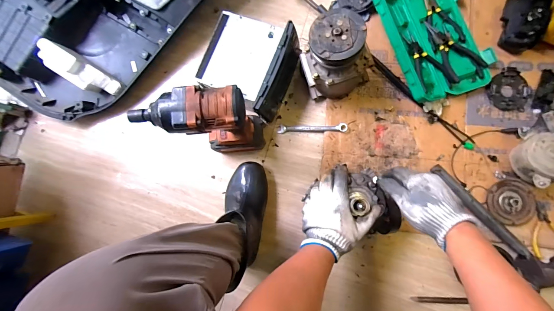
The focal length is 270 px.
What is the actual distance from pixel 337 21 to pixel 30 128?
900 mm

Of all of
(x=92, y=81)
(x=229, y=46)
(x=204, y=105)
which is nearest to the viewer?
(x=204, y=105)

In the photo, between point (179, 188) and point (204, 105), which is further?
point (179, 188)

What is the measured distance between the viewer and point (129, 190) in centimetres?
70.0

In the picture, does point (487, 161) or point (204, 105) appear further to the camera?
point (487, 161)

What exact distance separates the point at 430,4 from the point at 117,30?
2.785ft

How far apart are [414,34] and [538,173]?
1.308 feet

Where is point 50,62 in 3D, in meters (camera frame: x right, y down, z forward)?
(-0.596, -0.244, 0.701)

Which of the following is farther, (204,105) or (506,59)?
(506,59)

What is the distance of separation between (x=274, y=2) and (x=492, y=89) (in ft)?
1.939

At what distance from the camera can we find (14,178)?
62.8 centimetres

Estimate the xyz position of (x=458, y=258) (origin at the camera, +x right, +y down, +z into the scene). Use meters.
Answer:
(0.236, 0.134, 0.347)

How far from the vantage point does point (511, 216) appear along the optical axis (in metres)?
0.607

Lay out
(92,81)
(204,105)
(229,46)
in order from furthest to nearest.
(92,81)
(229,46)
(204,105)

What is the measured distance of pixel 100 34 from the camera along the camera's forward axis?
30.44 inches

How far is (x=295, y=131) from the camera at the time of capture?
2.229 ft

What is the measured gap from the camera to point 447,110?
642 millimetres

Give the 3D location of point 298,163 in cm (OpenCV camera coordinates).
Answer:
(5.3, 2.0, 67.5)

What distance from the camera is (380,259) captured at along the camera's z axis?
2.064 ft

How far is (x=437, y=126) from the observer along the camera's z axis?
2.090ft

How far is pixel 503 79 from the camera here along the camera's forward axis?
2.129 ft

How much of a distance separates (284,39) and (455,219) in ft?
1.537

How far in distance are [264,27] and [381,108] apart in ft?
1.116
